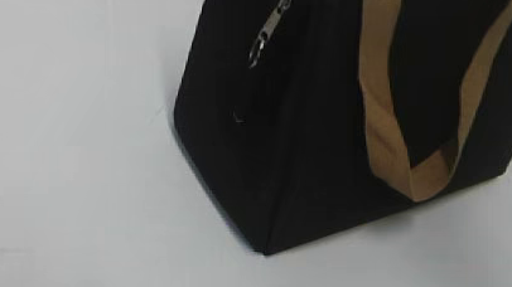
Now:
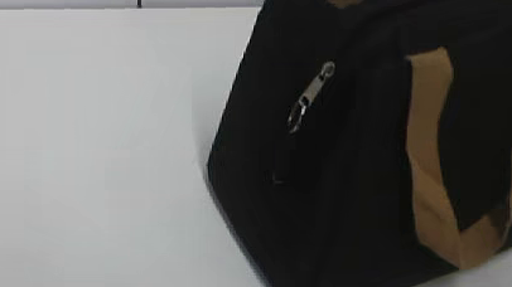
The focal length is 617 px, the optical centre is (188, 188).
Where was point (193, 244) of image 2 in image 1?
[160, 189]
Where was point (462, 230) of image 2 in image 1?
[413, 166]
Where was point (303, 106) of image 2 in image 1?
[262, 40]
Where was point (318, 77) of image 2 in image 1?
[276, 10]
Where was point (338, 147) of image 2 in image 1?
[295, 77]
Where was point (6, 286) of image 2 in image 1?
out of view
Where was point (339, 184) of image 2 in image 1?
[296, 113]
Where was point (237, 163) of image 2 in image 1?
[202, 106]
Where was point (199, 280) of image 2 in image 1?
[166, 221]
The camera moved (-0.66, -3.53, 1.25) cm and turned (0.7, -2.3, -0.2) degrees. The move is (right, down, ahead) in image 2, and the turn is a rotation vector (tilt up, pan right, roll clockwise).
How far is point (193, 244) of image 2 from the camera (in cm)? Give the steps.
Same point in image 1: (160, 189)
Lens distortion: small
Without the rotation = (160, 189) rotated by (-0.7, 2.3, 0.2) degrees = (185, 196)
Parallax in y = 196 - 244 = -48 px
Pixels from centre = 196 - 188 = 8 px
Depth = (focal length * move down - pixels from centre * move ahead) / parallax = (617 * (-3.53) - 8 * 1.25) / (-48) = (-2178.01 - 10) / (-48) = -2188.01 / (-48) = 45.6 cm
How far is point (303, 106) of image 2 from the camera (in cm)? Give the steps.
Same point in image 1: (262, 40)
Lens distortion: small
Without the rotation = (262, 40) rotated by (-0.7, 2.3, 0.2) degrees = (288, 47)
Parallax in y = 47 - 106 = -59 px
Pixels from centre = 47 - 188 = -141 px
Depth = (focal length * move down - pixels from centre * move ahead) / parallax = (617 * (-3.53) - (-141) * 1.25) / (-59) = (-2178.01 - (-176.25)) / (-59) = -2001.76 / (-59) = 33.9 cm
